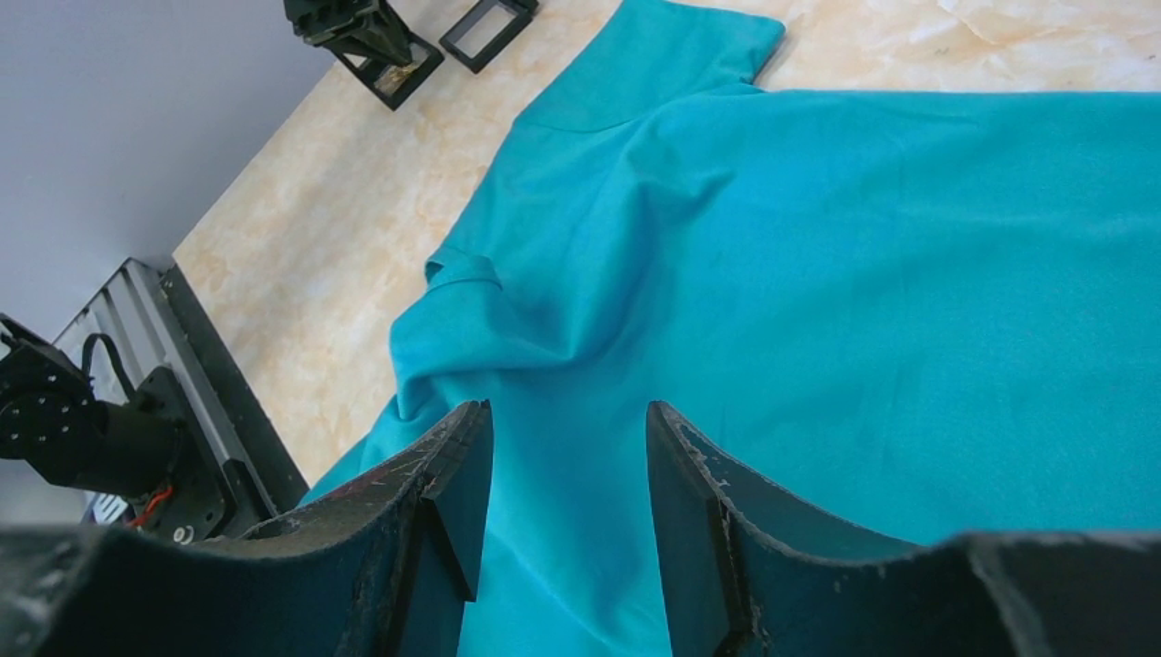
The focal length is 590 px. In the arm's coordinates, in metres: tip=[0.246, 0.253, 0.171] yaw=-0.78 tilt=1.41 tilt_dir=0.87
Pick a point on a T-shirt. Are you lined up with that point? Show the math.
T-shirt: pixel (848, 267)
Going straight down, the gripper lands at: (712, 530)
Gap right in the image ~ 0.084 m
Gap up in the image ~ 0.118 m
Image right, in the arm's axes = (cos(yaw), sin(yaw)) = (cos(-0.78), sin(-0.78)) = (0.711, -0.703)
Image up, in the arm's axes = (-sin(yaw), cos(yaw)) = (0.703, 0.711)
Move = gap right * image right + gap up * image up = 0.084 * (0.711, -0.703) + 0.118 * (0.703, 0.711) = (0.143, 0.025) m
New position = tip + move = (0.246, 0.253) + (0.143, 0.025) = (0.389, 0.278) m
Distance to move = sqrt(0.143**2 + 0.025**2) = 0.145 m
Lined up (within 0.02 m)? 0.145 >= 0.02, so no
